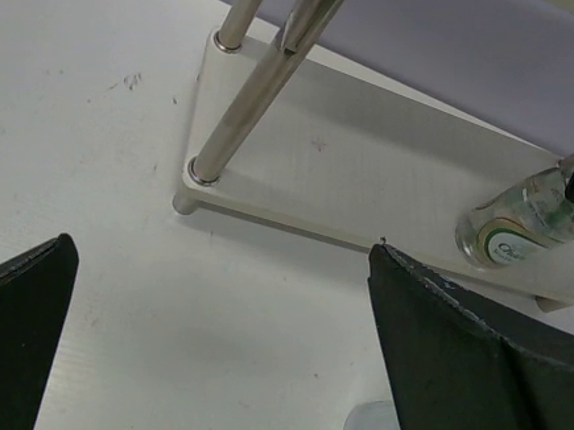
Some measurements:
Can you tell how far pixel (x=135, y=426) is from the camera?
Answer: Approx. 40.3 centimeters
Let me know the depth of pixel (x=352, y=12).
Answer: Approx. 62.8 centimeters
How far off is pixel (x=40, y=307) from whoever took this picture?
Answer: Approx. 12.1 centimeters
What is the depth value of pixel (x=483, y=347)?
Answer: Approx. 8.4 centimeters
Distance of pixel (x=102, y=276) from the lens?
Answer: Approx. 43.6 centimeters
